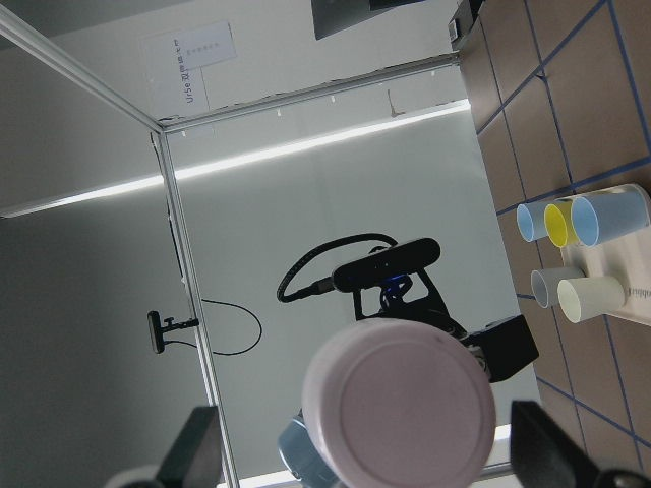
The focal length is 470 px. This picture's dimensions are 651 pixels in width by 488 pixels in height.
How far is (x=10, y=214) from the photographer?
100.59 inches

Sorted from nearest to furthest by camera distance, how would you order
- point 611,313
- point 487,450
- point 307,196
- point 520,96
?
point 487,450 < point 611,313 < point 520,96 < point 307,196

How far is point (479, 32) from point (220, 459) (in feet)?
4.111

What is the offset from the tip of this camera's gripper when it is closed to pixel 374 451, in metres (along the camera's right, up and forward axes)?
(0.007, -0.025, 0.029)

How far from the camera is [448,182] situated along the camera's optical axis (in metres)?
2.269

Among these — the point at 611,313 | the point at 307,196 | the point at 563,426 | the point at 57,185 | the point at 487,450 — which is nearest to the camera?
the point at 487,450

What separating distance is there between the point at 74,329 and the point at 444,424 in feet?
8.859

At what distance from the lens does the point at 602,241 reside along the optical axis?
688mm

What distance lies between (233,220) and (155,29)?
4.158 feet

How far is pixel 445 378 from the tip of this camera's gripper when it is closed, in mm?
49

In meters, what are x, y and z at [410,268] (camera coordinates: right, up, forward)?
(0.064, -0.019, 0.367)

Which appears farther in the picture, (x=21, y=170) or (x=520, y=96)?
(x=21, y=170)

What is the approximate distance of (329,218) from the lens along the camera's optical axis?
7.529ft

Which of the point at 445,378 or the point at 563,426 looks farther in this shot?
the point at 563,426

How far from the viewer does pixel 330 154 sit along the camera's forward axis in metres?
2.309

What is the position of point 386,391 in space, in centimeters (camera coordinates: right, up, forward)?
(2.4, -6.0, 19.2)

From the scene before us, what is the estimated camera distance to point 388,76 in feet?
4.694

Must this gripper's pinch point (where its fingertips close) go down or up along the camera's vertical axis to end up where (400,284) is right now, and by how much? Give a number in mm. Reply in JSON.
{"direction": "up", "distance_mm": 25}

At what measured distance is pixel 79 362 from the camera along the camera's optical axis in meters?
2.473

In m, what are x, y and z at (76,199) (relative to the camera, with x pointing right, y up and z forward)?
(-1.329, 0.235, 2.504)

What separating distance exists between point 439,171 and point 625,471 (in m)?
2.254

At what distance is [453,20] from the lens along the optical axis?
1.339 meters

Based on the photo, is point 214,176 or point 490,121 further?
point 214,176

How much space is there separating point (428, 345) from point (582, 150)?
30.61 inches

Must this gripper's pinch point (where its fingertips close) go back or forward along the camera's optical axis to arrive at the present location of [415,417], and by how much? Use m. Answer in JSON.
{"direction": "forward", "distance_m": 0.030}

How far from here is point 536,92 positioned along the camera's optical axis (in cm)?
94.4

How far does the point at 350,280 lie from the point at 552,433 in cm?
25.6
